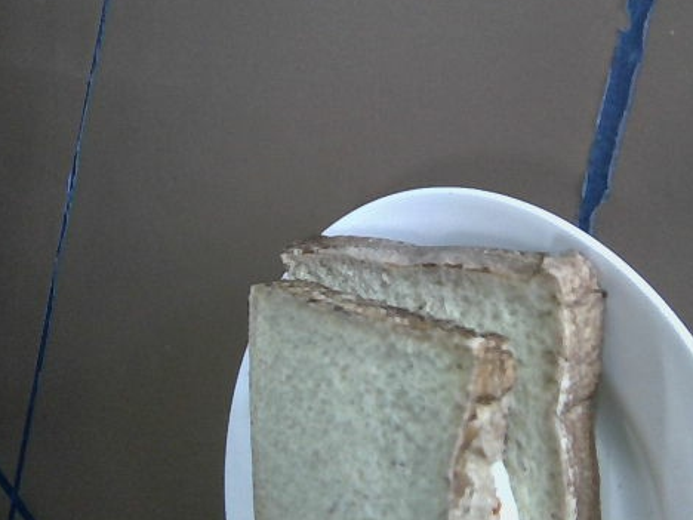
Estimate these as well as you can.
What depth does the camera see the point at (88, 246) at? Reply in plain English.
About 47.9 cm from the camera.
Find the distance between the point at (111, 25) and the point at (481, 156). Reply in plain English.
Looks like 34.4 cm.
The point at (160, 108) — depth? Reply in plain English.
41.9 cm, roughly.
Is it the point at (211, 18) or the point at (436, 243) that's farther from the camera? Reply in plain English.
That would be the point at (211, 18).
Can you estimate how far the point at (436, 243) is from the point at (88, 246)? Reply in plain English.
33.3 cm
Does the point at (481, 156) sit beyond the 50 cm mark from the camera? True or false?
false
